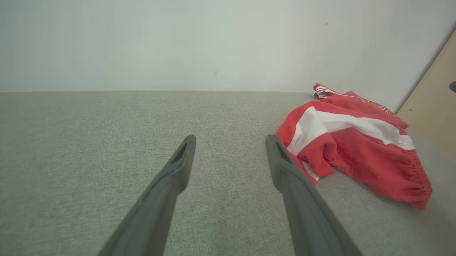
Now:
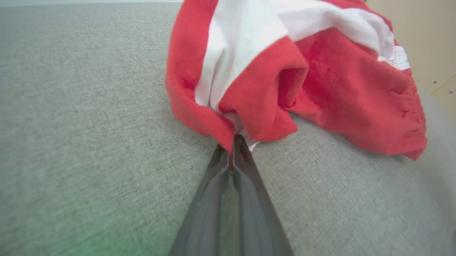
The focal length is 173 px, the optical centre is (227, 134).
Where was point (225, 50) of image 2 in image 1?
[301, 134]
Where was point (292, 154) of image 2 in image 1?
[330, 186]
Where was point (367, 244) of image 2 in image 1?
[372, 241]
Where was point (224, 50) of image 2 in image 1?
[301, 134]
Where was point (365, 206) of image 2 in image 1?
[375, 224]
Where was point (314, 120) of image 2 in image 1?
[345, 171]
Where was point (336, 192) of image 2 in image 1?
[355, 211]
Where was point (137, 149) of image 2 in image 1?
[259, 168]
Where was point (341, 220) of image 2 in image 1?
[356, 224]
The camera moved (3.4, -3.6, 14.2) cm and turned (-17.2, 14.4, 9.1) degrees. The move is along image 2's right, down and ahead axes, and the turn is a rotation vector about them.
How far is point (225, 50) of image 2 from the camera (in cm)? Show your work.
In image 1: (301, 134)
Lens distortion: small
Without the rotation = (301, 134) rotated by (17.2, -14.4, -9.1) degrees = (251, 74)
Disparity in x = 251 - 225 = 26 px
Pixels from centre = 251 - 227 = 24 px
Depth = (focal length * move right - pixels from centre * move ahead) / disparity = (173 * 3.4 - 24 * 14.2) / 26 = (588.2 - 340.8) / 26 = 247.4 / 26 = 9.5 cm
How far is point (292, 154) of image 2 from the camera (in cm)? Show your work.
In image 1: (330, 186)
Lens distortion: small
Without the rotation = (330, 186) rotated by (17.2, -14.4, -9.1) degrees = (278, 119)
Disparity in y = 119 - 154 = -35 px
Pixels from centre = 119 - 134 = -15 px
Depth = (focal length * move down - pixels from centre * move ahead) / disparity = (173 * (-3.6) - (-15) * 14.2) / (-35) = (-622.8 - (-213)) / (-35) = -409.8 / (-35) = 11.7 cm
